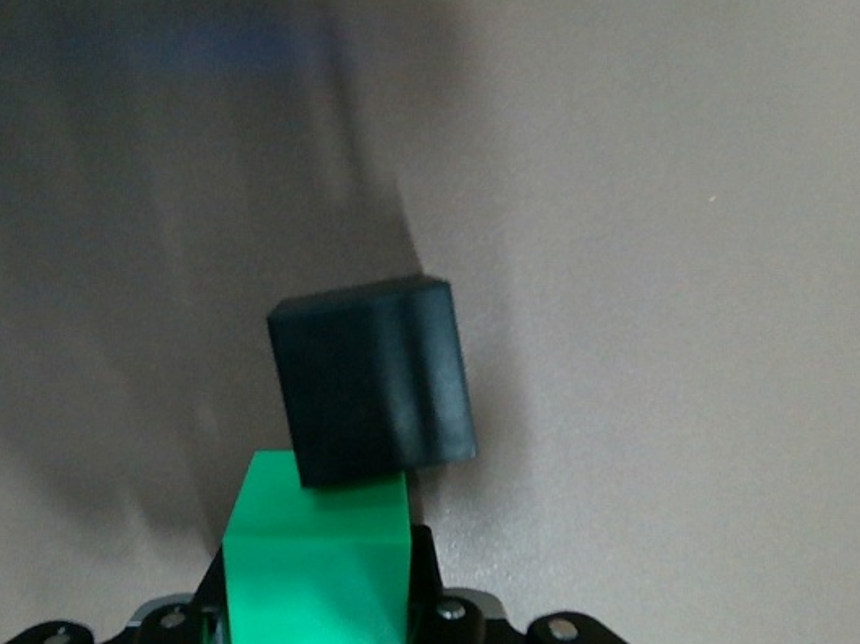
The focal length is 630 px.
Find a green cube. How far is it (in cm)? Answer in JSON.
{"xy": [317, 557], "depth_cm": 11.2}
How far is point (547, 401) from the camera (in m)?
0.154
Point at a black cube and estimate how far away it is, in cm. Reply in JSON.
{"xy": [367, 354], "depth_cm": 11.5}
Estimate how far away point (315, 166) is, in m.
0.145
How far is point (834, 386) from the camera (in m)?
0.157
